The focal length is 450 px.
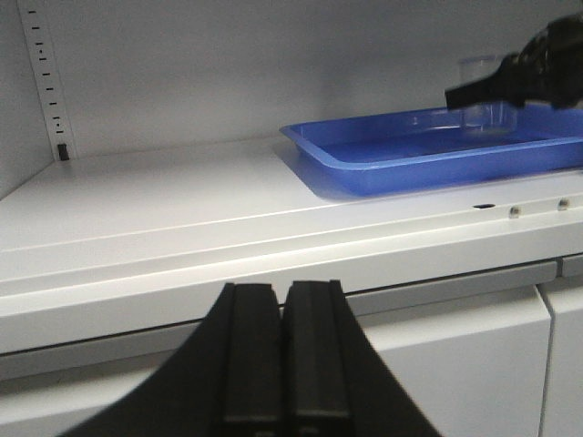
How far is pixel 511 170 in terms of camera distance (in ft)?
1.287

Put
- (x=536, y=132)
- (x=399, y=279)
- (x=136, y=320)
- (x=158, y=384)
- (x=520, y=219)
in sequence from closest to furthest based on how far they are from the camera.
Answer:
(x=158, y=384)
(x=136, y=320)
(x=399, y=279)
(x=520, y=219)
(x=536, y=132)

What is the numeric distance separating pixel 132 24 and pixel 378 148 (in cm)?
38.2

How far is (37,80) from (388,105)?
1.710ft

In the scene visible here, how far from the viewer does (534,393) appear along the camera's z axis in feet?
1.147

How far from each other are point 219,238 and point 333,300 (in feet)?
0.741

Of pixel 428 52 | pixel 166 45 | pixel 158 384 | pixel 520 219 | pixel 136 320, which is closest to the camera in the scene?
pixel 158 384

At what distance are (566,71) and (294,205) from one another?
24.3 cm

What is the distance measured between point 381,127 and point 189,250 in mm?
381

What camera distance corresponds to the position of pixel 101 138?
0.664 meters

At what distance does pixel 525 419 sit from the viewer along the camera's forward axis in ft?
1.161

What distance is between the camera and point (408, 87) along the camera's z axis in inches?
28.95

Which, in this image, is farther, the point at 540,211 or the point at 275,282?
the point at 540,211

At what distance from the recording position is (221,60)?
669 millimetres

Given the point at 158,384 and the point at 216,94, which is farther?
the point at 216,94

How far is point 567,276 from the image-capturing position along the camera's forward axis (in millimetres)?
324

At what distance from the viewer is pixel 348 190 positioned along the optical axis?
15.17 inches

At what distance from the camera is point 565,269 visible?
12.71 inches

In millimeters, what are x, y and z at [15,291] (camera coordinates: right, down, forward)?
(-162, 57, 276)

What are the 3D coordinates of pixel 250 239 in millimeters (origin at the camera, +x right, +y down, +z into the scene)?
(-22, 30, 315)

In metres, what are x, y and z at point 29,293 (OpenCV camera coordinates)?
(-0.153, 0.058, 0.276)

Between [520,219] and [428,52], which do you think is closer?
[520,219]
